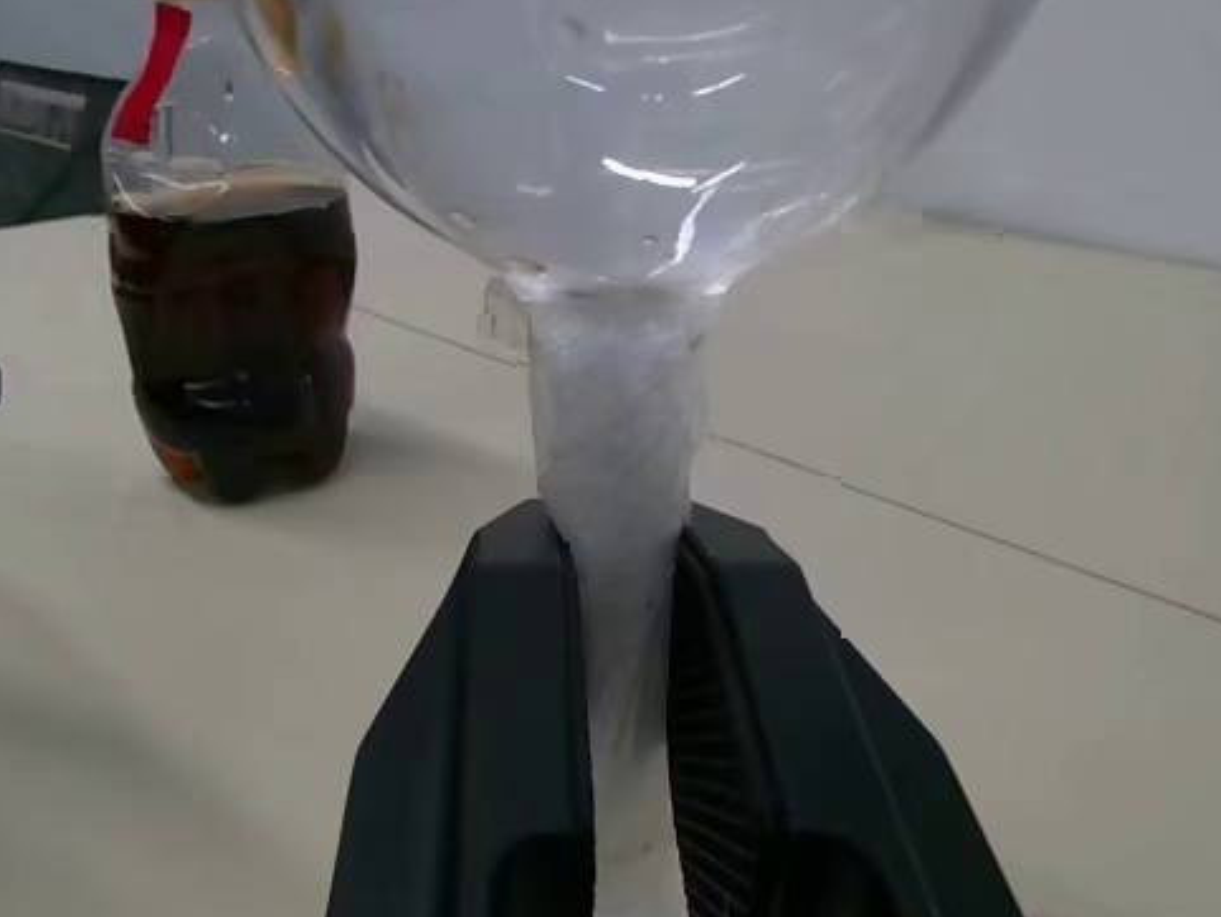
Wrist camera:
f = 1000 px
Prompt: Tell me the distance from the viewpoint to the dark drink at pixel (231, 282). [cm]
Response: About 26.6 cm.

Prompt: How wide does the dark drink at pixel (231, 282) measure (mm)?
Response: Around 61 mm, I'd say.

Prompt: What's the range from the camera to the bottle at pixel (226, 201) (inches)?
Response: Looks like 10.2 in.

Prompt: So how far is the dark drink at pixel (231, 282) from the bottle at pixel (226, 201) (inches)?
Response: It comes to 0.8 in.

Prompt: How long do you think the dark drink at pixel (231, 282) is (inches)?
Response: It's 3.5 in long.

